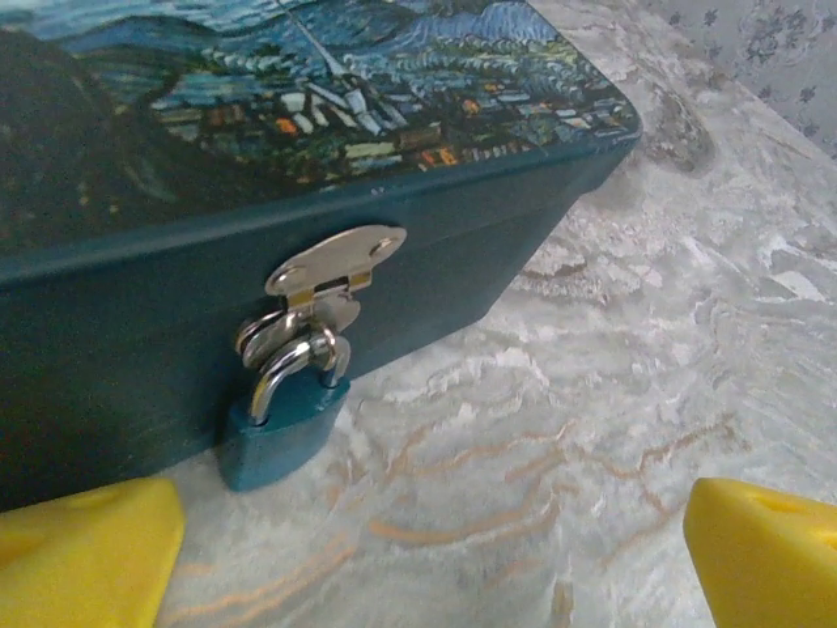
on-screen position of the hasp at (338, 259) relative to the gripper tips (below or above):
above
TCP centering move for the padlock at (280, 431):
left by 0.028 m, then up by 0.012 m
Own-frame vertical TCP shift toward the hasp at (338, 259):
up
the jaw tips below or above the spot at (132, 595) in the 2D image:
above
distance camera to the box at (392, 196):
0.071 m
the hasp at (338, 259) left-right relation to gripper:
left
